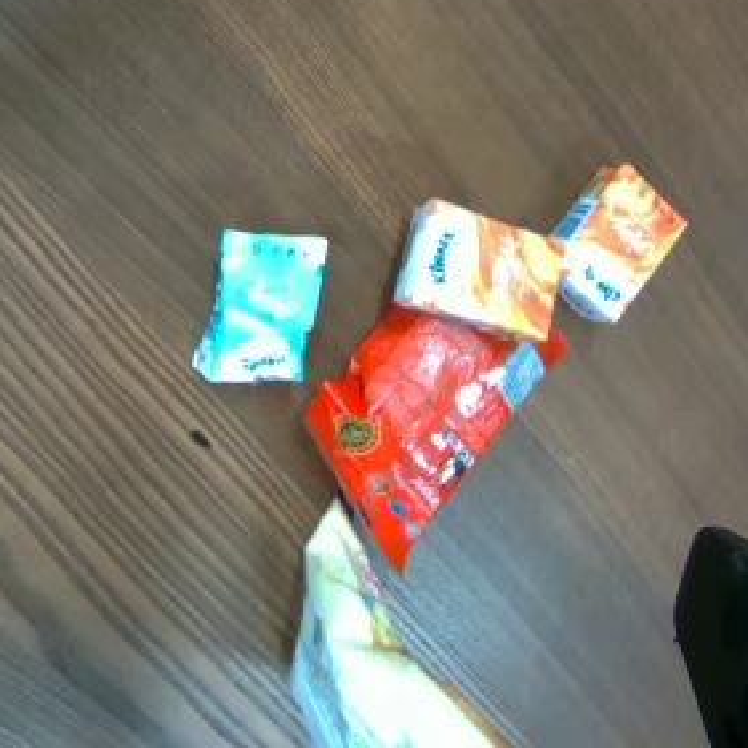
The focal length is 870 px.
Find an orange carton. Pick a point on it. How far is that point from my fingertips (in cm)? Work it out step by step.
Where the fingertips would meet: at (240, 577), depth ≈ 9.5 cm
Orange carton: at (624, 227), depth ≈ 46.7 cm
Forward = object depth − fingertip depth = 46.7 − 9.5 = 37.2 cm
Right of the fingertips ≈ 20.4 cm
Down from the fingertips ≈ -5.7 cm
Straight-line distance = √(forward² + right² + down²) = √(37.2² + 20.4² + (-5.7)²) = 42.8 cm
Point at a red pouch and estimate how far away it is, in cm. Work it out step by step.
Position in the image: (411, 416)
Edges: (354, 357), (481, 453)
Size in pixels = √((481 − 354)² + (453 − 357)²) = 159 px
Actual size ≈ 8.3 cm
Depth = focal length × actual size ÷ size in pixels = 870 × 8.3 ÷ 159 = 45.4 cm
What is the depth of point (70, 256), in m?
0.401
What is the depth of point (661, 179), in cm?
51.0
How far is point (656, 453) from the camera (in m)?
0.533
